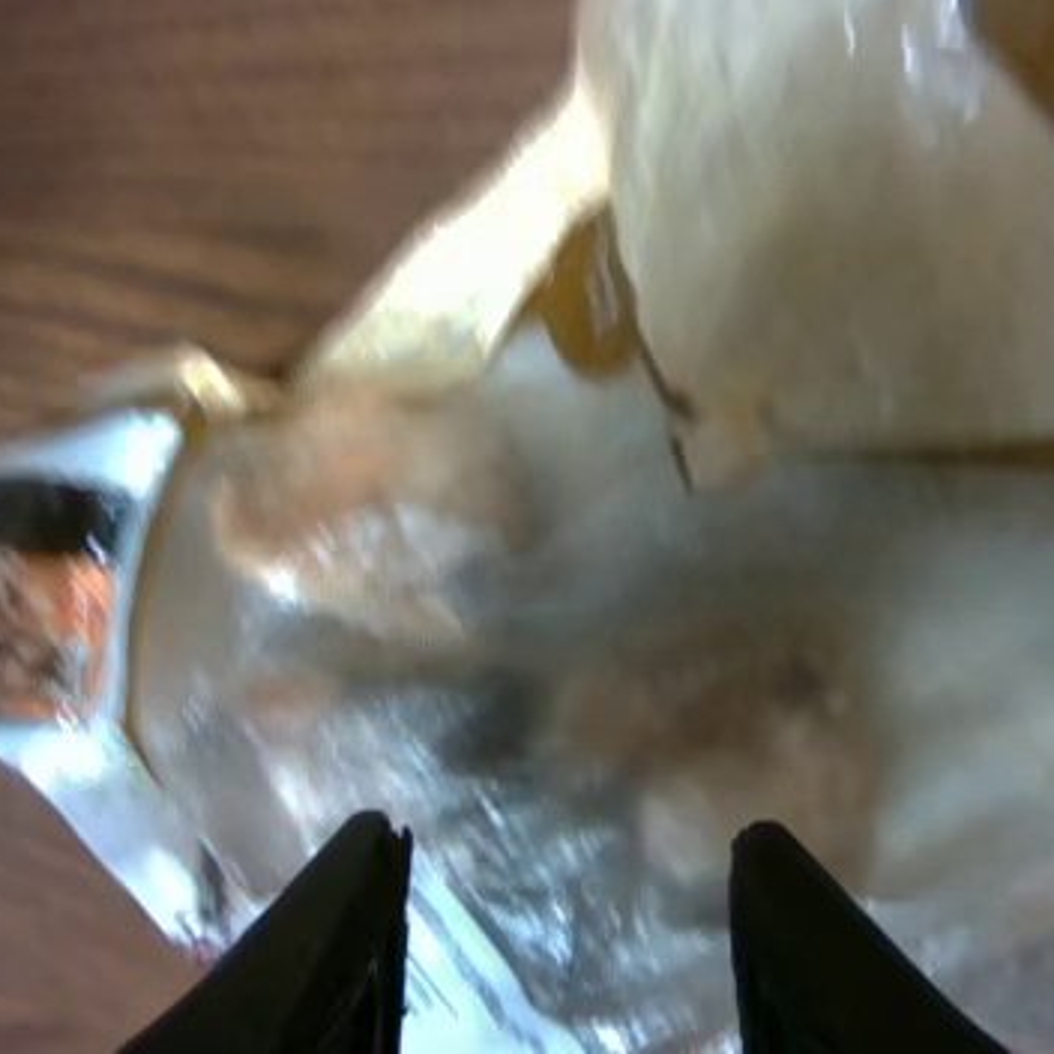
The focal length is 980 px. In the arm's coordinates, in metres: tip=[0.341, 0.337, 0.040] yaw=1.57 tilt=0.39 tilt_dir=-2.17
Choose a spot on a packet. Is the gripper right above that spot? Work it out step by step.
Packet: at (893, 480)
Going straight down, the gripper lands at: (686, 719)
Offset right in the image ≈ 0.023 m
Offset up in the image ≈ 0.032 m
Image right, in the arm's axes = (cos(yaw), sin(yaw)) = (cos(1.57), sin(1.57)) = (0.001, 1.000)
Image up, in the arm's axes = (-sin(yaw), cos(yaw)) = (-1.000, 0.001)
Move = offset right × image right + offset up × image up = 0.023 × (0.001, 1.000) + 0.032 × (-1.000, 0.001) = (-0.032, 0.023) m
Goal = tip + move = (0.341, 0.337) + (-0.032, 0.023) = (0.309, 0.360) m
Length of the move = √((-0.032)² + 0.023²) = 0.039 m
Lined up (within 0.02 m)? 0.039 ≥ 0.02, so no
